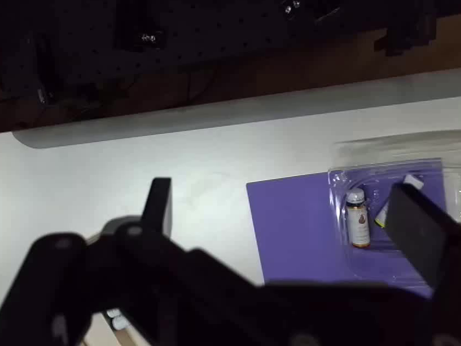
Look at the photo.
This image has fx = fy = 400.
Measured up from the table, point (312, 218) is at 0.000 metres.
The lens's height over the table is 0.570 metres.
